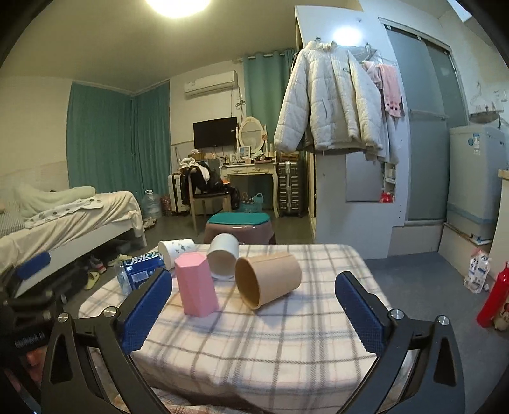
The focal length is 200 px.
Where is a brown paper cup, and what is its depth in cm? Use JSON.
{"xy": [262, 278], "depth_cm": 27.3}
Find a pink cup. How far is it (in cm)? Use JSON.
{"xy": [198, 296], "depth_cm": 27.4}
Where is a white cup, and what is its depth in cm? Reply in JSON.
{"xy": [223, 250], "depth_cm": 37.8}
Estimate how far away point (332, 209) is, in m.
1.253
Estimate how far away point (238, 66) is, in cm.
250.4
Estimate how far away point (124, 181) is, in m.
3.112
